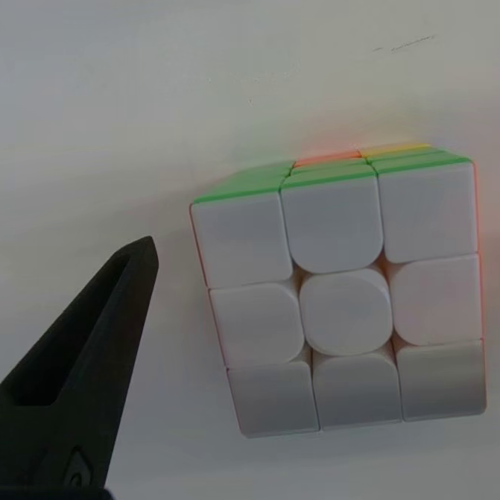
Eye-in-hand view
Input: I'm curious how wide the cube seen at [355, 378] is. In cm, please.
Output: 1.8 cm.
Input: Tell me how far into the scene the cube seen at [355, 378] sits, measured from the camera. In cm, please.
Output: 10.5 cm.
